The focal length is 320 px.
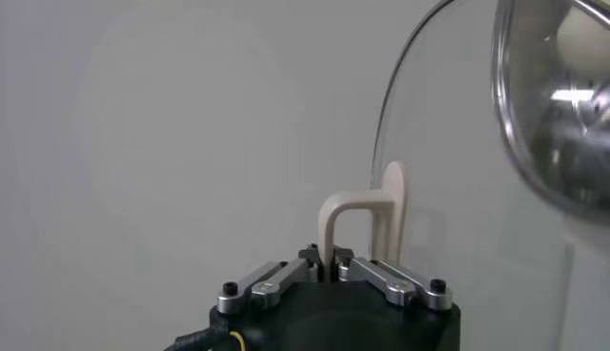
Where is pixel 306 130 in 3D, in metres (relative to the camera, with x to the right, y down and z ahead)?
(0.002, -0.083, 0.522)

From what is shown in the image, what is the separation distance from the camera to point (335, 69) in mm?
504

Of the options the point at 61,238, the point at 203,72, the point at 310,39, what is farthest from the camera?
the point at 61,238

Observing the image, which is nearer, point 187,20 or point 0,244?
point 187,20

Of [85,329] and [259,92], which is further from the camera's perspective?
[85,329]

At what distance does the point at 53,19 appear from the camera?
582mm

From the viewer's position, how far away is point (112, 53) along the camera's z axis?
0.573 m

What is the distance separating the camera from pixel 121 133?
57.7cm

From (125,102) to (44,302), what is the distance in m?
0.420

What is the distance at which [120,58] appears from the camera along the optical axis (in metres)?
0.573

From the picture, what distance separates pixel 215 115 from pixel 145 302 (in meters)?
0.365

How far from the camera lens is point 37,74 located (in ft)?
1.934

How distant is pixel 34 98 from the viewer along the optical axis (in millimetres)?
591

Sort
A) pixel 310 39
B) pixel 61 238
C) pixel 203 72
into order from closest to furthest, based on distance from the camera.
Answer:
pixel 310 39, pixel 203 72, pixel 61 238

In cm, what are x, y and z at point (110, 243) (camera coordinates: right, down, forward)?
(-36.3, 11.7, 58.1)

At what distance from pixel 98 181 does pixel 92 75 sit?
0.640ft

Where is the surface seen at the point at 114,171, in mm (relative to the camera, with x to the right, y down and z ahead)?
(-351, -17, 576)

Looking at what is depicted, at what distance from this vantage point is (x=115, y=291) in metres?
0.583

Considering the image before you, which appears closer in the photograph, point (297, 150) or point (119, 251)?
point (297, 150)

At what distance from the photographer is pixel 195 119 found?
557 mm

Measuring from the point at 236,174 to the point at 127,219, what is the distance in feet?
0.756

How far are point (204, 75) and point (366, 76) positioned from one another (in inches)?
11.01

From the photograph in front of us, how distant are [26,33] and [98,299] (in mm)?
518
